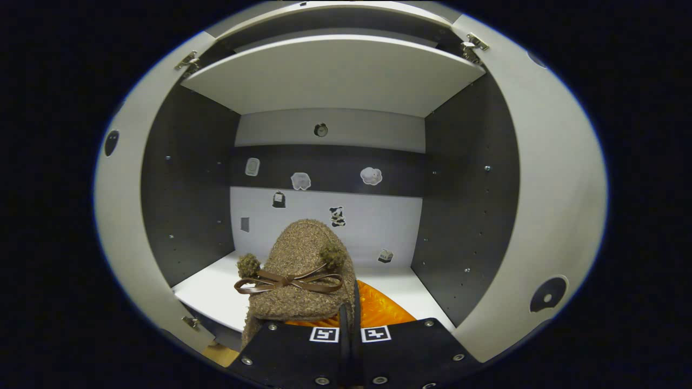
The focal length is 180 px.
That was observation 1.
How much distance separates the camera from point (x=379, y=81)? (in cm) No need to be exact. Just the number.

24

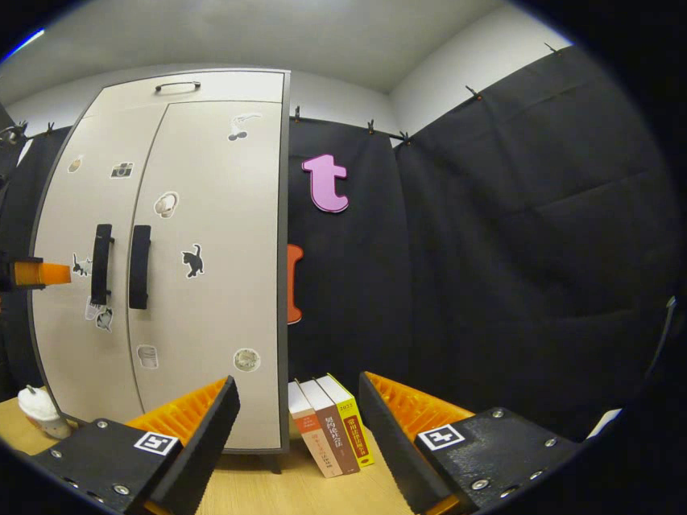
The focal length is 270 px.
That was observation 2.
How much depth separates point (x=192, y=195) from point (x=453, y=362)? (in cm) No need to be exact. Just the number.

44

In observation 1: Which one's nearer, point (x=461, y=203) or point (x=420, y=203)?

point (x=461, y=203)

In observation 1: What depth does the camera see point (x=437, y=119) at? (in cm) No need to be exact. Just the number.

32

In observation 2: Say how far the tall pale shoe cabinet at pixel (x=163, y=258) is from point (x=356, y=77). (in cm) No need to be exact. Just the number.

254

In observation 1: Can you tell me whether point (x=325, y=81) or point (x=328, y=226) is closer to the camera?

point (x=325, y=81)

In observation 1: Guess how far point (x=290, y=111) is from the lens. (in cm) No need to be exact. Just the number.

37

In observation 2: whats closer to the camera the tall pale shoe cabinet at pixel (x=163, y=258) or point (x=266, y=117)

tall pale shoe cabinet at pixel (x=163, y=258)

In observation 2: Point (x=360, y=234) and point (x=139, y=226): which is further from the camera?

point (x=360, y=234)

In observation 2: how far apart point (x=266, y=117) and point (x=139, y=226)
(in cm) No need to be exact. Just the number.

35

